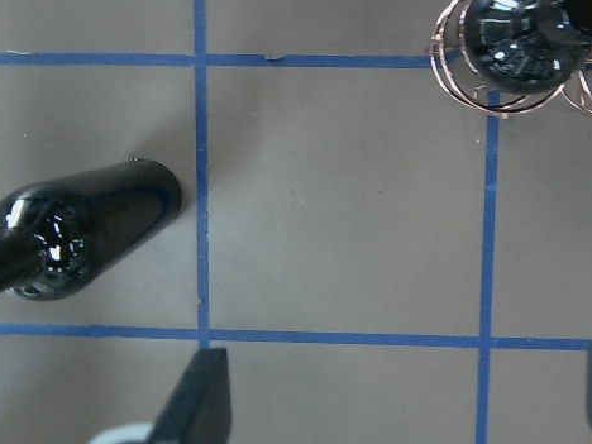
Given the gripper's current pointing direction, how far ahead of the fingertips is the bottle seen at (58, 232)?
7.0 inches.
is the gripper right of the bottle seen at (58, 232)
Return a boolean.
True
